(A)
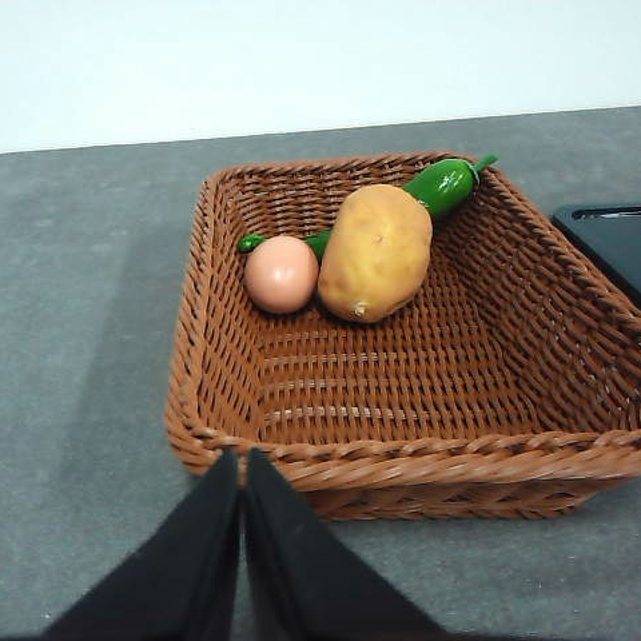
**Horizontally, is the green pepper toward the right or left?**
right

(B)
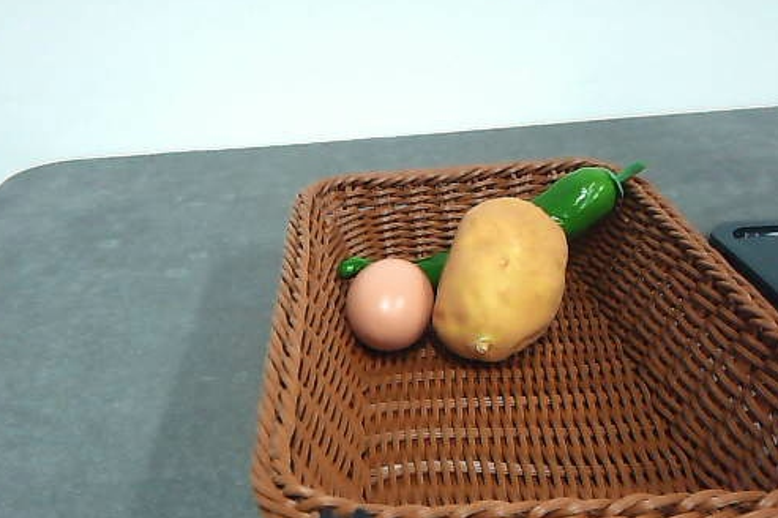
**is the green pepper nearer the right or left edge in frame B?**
right

